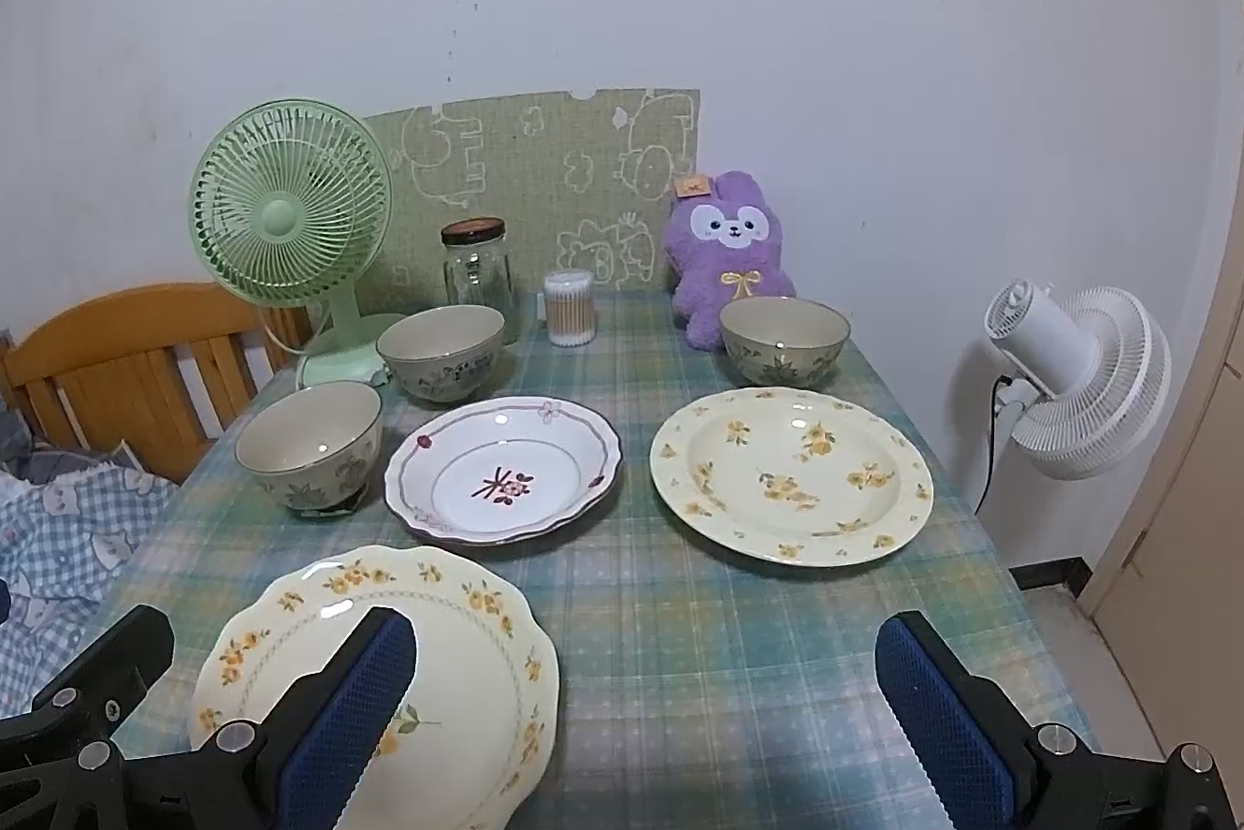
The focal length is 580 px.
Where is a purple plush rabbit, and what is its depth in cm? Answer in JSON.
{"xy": [722, 240], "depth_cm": 59.9}
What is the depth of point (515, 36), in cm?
54.0
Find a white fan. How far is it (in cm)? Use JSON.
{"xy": [1092, 354], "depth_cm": 57.9}
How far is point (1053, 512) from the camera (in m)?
1.040
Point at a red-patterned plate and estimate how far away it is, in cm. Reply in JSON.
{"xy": [494, 472], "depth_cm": 44.0}
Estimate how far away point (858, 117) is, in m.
0.607
